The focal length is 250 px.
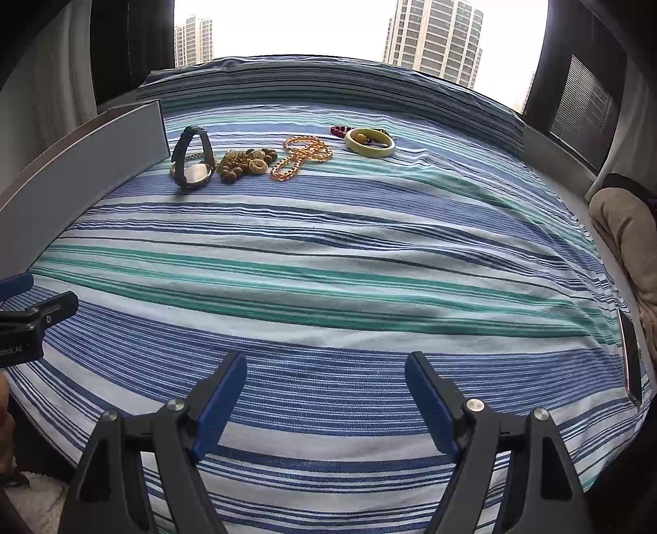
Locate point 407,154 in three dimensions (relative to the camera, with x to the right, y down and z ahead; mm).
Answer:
(123, -192, 330)

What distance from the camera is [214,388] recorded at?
7.8 centimetres

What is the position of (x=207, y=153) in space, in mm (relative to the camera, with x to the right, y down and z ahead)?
(-132, -145, 235)

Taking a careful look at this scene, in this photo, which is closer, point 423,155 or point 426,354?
point 426,354

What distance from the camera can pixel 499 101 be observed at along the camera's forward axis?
1.727 feet

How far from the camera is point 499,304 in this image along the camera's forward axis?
0.557 ft

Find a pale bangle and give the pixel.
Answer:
(370, 143)

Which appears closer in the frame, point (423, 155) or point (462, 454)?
point (462, 454)

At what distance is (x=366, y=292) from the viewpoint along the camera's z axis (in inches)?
6.64

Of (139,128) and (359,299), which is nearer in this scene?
(359,299)

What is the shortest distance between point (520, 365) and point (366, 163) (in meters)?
0.279

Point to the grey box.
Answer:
(82,164)

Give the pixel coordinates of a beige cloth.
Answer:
[628, 234]

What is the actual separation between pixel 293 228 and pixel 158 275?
11.6 cm

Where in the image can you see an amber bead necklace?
[304, 156]

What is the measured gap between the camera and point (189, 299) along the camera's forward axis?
0.153 metres

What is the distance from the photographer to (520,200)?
0.301 metres

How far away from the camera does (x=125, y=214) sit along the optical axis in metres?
0.209

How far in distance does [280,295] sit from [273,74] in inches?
24.41

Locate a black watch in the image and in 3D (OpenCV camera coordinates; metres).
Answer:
(192, 158), at (-0.185, -0.174, 0.288)

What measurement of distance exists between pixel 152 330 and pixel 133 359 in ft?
0.079

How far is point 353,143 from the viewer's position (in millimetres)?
310

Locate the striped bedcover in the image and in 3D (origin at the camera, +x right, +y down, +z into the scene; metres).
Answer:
(349,267), at (0.018, -0.011, 0.182)
